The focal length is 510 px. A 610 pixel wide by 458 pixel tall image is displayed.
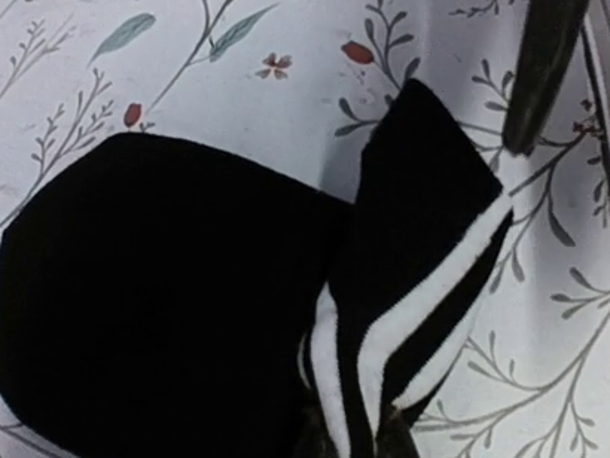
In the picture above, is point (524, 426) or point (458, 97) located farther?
point (458, 97)

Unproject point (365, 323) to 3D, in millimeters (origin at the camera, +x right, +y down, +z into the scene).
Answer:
(11, 17, 91)

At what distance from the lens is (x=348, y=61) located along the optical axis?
0.146 meters

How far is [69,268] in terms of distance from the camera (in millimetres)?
114

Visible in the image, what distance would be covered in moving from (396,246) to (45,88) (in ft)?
0.408

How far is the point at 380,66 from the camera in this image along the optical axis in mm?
145

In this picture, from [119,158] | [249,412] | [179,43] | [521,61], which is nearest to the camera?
[521,61]

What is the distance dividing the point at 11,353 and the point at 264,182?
7.6 centimetres

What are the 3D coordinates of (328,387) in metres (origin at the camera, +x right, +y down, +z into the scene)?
(0.004, 0.028, 0.087)

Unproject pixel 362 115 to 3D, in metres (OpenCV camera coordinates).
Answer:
(0.016, -0.032, 0.138)

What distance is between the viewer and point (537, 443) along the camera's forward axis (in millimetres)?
102

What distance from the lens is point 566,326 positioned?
11.3cm

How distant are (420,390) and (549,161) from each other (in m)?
0.078

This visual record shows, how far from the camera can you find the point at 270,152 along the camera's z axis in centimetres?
13.5

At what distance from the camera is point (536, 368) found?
109mm

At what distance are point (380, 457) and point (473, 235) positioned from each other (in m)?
0.049

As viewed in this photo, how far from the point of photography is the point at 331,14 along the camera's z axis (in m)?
0.154

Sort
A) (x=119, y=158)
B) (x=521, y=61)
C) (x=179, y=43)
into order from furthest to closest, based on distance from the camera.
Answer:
1. (x=179, y=43)
2. (x=119, y=158)
3. (x=521, y=61)

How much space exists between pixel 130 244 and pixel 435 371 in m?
0.074

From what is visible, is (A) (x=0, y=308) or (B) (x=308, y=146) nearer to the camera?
(A) (x=0, y=308)

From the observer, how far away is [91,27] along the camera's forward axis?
157 mm

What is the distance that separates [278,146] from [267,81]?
0.023 metres
